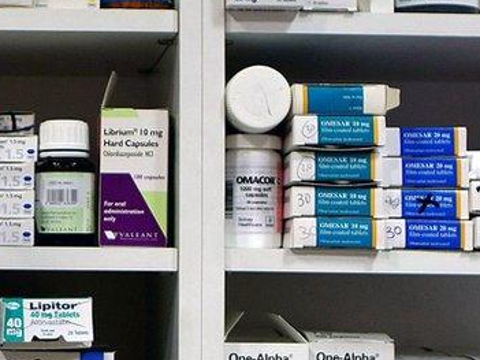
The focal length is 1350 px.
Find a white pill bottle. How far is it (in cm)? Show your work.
Location: (253, 190)
Endpoints: (253, 134), (255, 247)
Size in the image = sqrt((255 - 253)^2 + (247 - 134)^2) = 113 px
Physical size ≈ 10.3 cm
Distance = focal length * physical size / size in the image = 1350 * 10.3 / 113 = 123.1 cm
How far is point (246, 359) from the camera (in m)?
1.226
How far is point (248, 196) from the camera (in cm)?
123.9
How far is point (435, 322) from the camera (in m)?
1.474
